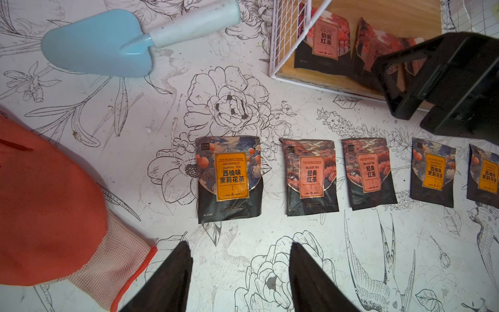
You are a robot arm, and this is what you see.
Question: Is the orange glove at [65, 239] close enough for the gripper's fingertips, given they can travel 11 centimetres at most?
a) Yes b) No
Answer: b

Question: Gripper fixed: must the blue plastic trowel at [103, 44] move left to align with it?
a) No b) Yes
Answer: a

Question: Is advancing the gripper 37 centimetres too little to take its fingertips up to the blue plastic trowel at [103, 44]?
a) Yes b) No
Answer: b

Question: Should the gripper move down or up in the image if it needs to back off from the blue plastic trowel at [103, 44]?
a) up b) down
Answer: b

